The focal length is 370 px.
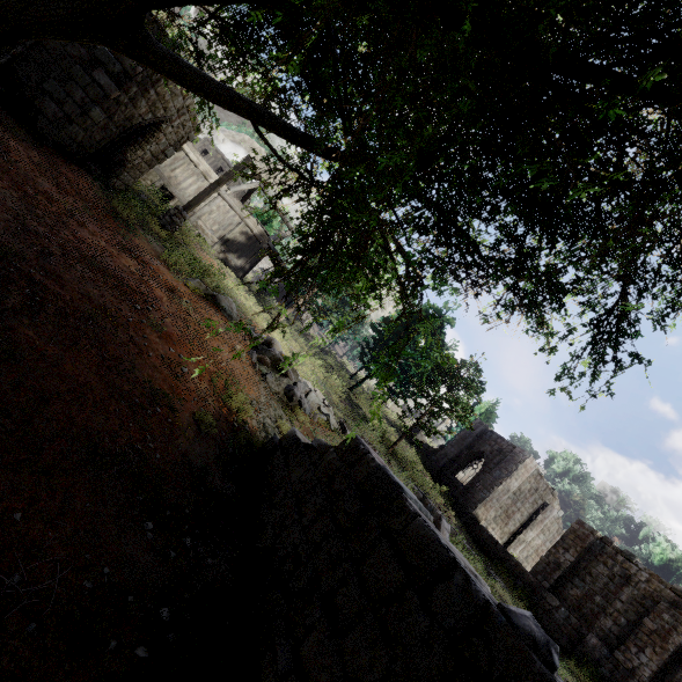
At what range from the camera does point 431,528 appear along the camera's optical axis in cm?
390

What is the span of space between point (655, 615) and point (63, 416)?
79.8 feet

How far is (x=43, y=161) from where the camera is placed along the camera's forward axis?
31.2 ft

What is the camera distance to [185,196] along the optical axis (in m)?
26.1

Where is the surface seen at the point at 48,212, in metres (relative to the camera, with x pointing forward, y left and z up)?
(8.00, 6.36, 2.79)

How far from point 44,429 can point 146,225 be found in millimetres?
10704

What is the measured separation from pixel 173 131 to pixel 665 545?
218ft

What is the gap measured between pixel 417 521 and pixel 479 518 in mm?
26046

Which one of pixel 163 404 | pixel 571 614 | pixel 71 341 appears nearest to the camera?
pixel 71 341

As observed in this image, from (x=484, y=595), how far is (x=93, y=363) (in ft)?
18.4

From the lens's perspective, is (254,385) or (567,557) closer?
(254,385)

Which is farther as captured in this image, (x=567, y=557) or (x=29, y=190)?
(x=567, y=557)

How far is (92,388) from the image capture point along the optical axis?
16.5 feet

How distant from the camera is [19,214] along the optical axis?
682 centimetres

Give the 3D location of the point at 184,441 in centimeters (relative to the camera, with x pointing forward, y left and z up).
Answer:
(599, 251, -162)

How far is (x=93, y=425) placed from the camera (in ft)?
15.3

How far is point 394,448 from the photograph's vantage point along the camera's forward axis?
2405 cm

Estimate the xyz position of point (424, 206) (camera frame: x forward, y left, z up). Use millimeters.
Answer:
(4217, -958, 1537)

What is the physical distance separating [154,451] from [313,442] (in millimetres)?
2586

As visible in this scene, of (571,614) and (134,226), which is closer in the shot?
(134,226)

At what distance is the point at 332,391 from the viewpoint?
2188 cm

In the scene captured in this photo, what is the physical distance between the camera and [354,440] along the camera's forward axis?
6060 mm

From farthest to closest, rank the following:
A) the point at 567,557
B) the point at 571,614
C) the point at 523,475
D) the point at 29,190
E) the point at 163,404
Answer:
the point at 523,475
the point at 567,557
the point at 571,614
the point at 29,190
the point at 163,404
